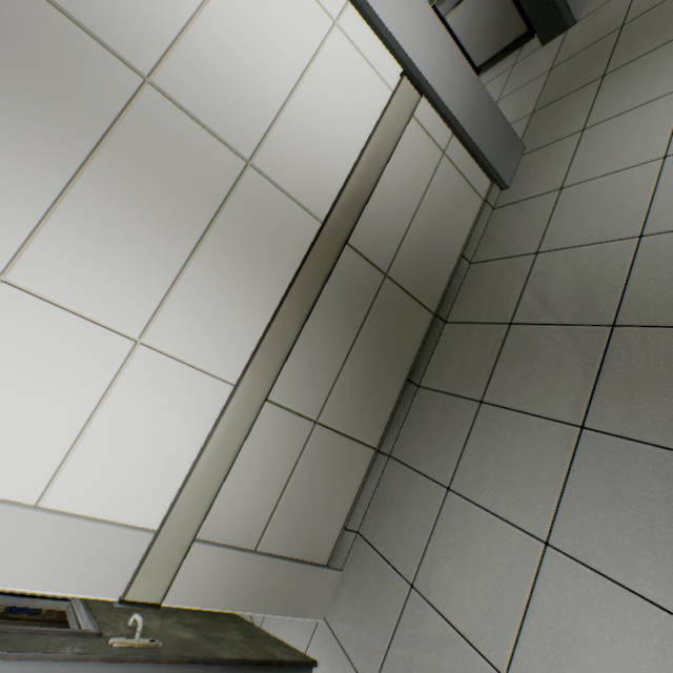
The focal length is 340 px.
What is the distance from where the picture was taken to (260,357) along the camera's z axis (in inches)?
66.9

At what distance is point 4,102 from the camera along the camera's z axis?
1.22m

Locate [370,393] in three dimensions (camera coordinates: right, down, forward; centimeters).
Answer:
(22, 36, 212)

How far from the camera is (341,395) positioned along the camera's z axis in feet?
6.61

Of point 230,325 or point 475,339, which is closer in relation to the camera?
point 230,325

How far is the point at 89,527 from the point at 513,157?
3435 mm

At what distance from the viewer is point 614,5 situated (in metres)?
2.66

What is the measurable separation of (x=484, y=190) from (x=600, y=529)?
88.8 inches

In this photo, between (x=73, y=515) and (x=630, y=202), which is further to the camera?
(x=630, y=202)

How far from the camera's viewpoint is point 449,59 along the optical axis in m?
2.20

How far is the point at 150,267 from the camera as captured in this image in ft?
4.87

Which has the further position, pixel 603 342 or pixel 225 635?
pixel 225 635

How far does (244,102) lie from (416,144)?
1134 mm

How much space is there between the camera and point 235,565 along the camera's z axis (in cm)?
171

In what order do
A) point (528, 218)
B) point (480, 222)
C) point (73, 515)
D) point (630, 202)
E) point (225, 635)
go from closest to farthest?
point (73, 515), point (630, 202), point (225, 635), point (528, 218), point (480, 222)

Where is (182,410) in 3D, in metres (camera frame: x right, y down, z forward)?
(-0.72, 0.35, 1.58)

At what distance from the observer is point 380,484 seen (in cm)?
215

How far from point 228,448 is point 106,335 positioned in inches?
29.1

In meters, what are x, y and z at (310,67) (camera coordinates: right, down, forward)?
(-0.14, -1.45, 1.81)

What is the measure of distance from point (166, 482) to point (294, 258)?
4.14 ft

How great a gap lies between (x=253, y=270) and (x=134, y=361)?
69 centimetres

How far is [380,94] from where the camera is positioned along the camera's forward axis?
2.04 meters

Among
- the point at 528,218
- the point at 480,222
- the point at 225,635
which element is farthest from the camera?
the point at 480,222
